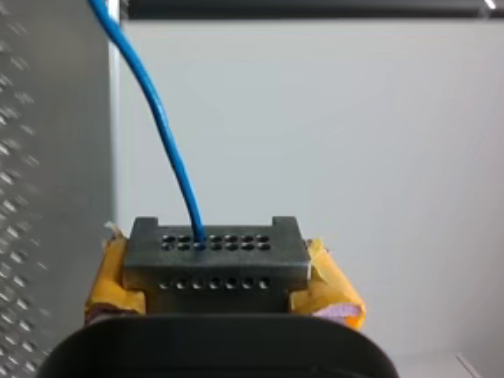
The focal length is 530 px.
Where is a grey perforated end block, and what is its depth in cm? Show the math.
Pixel: (236, 271)
Endpoints: (123, 264), (308, 264)
Size in the image = 308 - 123 = 185 px
Actual size ~ 4.0 cm
Depth = focal length * actual size / size in the image = 530 * 4.0 / 185 = 11.5 cm
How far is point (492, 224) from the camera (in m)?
1.343
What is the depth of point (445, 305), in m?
1.441
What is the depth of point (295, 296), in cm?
11.6
